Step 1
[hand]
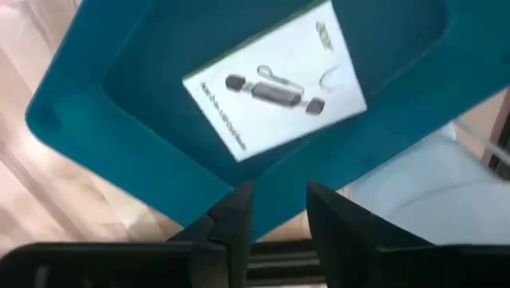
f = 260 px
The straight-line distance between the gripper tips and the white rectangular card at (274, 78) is 10 centimetres.
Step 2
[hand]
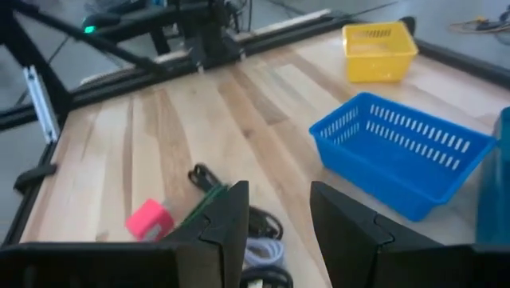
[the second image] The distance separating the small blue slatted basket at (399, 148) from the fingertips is 29 centimetres.
